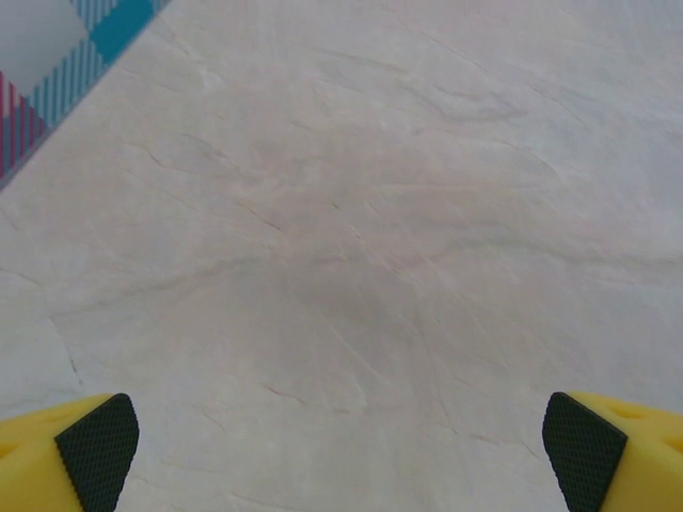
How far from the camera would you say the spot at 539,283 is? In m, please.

0.255 m

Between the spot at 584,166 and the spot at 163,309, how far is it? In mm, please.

296 mm

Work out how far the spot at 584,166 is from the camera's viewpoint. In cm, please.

29.2 cm

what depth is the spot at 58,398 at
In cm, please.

22.9 cm

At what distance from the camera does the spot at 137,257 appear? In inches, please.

10.5 in

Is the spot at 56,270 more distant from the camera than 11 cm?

yes

